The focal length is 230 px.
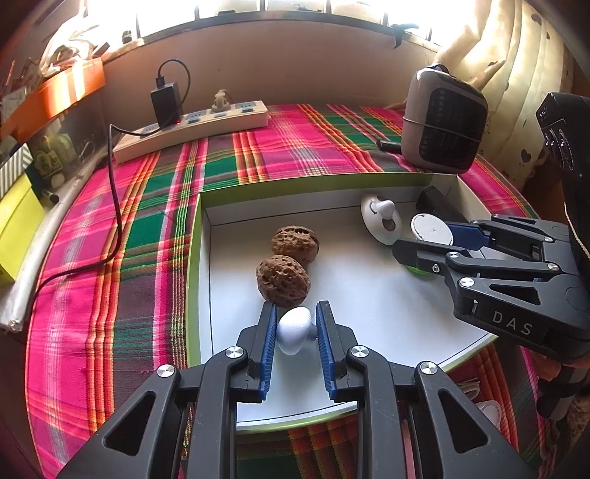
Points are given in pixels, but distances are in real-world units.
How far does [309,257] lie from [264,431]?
98 millimetres

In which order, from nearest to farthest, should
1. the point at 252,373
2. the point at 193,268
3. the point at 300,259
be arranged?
1. the point at 252,373
2. the point at 193,268
3. the point at 300,259

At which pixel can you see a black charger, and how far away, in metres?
(166, 105), 0.241 metres

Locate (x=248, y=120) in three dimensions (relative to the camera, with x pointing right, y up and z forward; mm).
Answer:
(-67, 188, 285)

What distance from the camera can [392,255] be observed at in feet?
0.520

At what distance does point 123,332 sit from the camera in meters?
0.116

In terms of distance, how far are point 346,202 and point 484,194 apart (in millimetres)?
235

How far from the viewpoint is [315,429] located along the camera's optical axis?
0.091 metres

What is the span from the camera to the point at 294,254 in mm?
133

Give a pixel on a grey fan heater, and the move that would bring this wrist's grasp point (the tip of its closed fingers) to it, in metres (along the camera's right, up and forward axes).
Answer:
(443,121), offset (0.168, 0.181, 0.056)

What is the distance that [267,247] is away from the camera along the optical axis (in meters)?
0.160

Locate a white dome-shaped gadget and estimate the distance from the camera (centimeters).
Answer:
(379, 219), 15.2 centimeters

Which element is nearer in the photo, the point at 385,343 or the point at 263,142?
the point at 385,343

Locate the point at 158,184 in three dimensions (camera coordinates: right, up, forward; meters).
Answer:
(-0.152, 0.074, 0.213)

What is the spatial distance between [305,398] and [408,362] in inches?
2.50

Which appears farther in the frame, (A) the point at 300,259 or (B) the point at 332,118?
(B) the point at 332,118

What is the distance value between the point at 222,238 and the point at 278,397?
115mm

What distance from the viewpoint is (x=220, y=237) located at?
164 mm

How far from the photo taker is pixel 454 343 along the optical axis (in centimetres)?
11.6

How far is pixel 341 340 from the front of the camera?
8.7 cm
